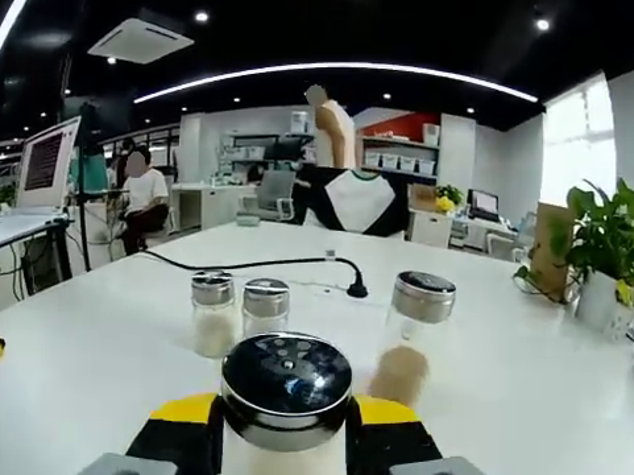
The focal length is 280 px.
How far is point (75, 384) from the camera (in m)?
0.208
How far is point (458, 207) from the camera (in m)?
2.454
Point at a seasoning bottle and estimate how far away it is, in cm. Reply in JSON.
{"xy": [212, 286], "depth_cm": 26.6}
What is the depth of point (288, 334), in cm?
12.9
